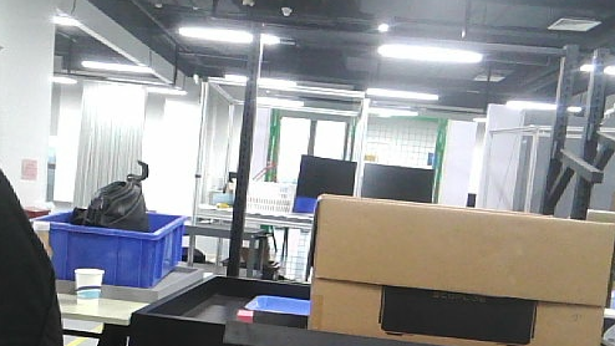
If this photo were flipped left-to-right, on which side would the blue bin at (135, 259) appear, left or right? right
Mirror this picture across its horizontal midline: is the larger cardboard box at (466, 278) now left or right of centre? right
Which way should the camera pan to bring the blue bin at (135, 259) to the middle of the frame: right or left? left
